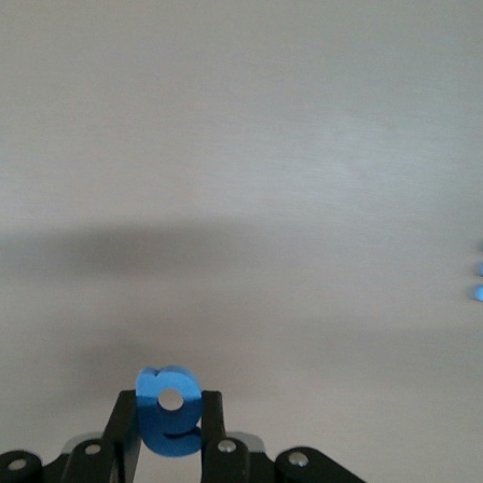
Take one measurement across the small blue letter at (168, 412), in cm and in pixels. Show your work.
True size ≈ 3.2 cm
Opposite edges: (168, 367), (168, 457)
Size in the image = 457 − 367 = 90 px
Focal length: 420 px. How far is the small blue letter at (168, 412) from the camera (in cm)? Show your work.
Depth = focal length × true size / size in the image = 420 × 3.2 / 90 = 14.9 cm
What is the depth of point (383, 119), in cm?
22.5
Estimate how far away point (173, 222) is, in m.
0.239
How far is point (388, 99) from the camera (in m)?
0.223
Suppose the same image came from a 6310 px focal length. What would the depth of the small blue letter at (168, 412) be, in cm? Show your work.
Depth = focal length × true size / size in the image = 6310 × 3.2 / 90 = 224.4 cm
